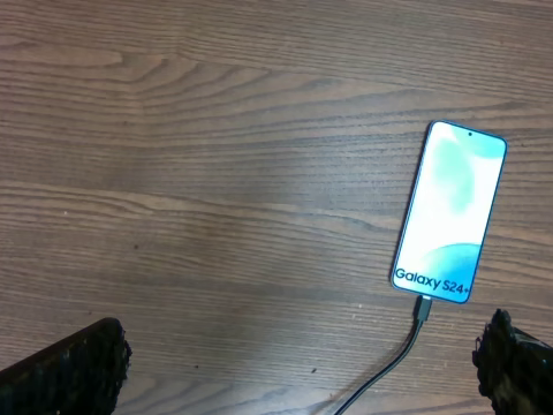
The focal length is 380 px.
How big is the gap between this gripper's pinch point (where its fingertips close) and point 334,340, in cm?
26.0

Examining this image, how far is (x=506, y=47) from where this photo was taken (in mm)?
335

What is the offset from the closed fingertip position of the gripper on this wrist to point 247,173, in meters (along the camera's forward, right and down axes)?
(0.244, -0.033, -0.064)

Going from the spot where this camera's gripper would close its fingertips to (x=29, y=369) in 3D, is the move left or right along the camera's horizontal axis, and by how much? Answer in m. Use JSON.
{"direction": "left", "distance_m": 0.051}

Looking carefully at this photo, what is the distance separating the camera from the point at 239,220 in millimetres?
339

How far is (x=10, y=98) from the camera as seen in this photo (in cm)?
34.4

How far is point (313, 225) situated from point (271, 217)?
39mm

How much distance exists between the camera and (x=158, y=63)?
1.120 feet

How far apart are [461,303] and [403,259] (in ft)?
0.22

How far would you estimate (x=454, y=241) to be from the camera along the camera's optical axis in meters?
0.33

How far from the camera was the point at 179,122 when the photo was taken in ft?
1.12

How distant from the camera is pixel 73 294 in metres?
0.34

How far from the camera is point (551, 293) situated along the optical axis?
33.2 cm

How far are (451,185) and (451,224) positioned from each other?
36mm

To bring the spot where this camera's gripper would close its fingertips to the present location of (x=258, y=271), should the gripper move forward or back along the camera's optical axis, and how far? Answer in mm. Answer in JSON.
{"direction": "forward", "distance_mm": 243}

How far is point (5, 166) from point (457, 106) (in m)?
0.41

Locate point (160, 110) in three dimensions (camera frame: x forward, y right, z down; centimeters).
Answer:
(34.1, -10.1, -8.6)

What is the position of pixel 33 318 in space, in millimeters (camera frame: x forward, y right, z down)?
(342, -209, 97)

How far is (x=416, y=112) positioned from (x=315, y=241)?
0.497 feet

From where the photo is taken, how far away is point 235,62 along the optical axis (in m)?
0.34

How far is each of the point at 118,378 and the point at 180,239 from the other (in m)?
0.25

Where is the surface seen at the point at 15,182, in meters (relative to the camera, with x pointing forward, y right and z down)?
(0.343, -0.225, -0.021)
